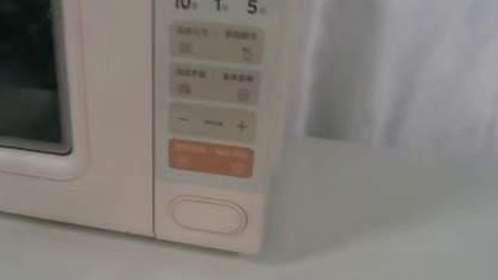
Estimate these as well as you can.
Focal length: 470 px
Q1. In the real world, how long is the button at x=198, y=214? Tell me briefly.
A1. Maybe 0.055 metres.

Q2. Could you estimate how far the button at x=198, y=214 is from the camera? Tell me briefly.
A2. 0.339 metres.

